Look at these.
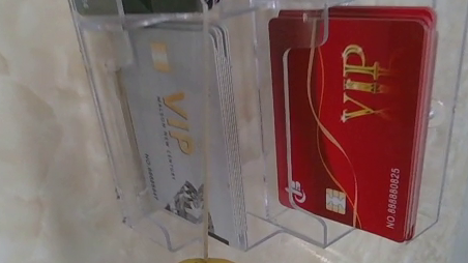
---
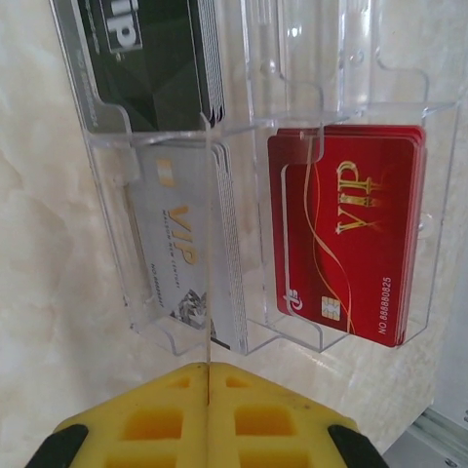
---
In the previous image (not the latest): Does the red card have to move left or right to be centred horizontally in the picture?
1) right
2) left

2

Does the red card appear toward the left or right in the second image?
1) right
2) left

1

